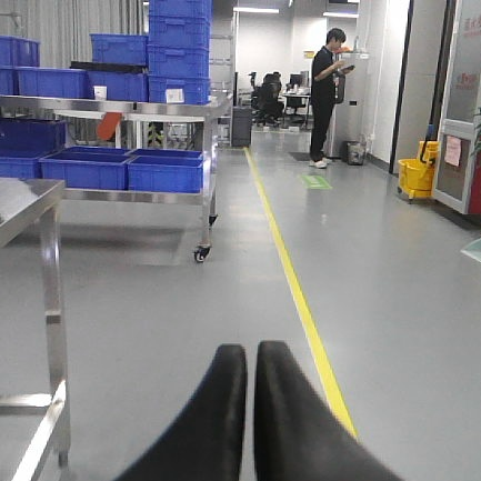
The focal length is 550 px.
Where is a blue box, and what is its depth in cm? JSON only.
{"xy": [36, 82], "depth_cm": 295.1}
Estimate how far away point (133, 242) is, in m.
3.336
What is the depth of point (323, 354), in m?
2.134
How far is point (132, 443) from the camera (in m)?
1.576
